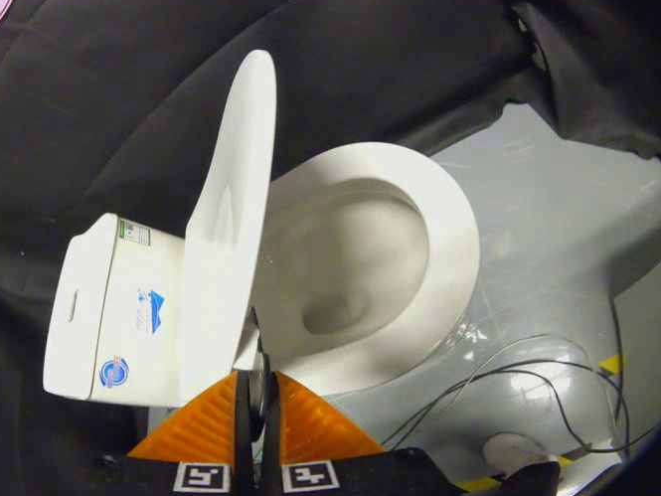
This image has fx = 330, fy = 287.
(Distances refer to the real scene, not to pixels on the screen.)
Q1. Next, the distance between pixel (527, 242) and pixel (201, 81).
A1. ~794mm.

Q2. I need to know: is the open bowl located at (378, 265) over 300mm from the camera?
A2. Yes.

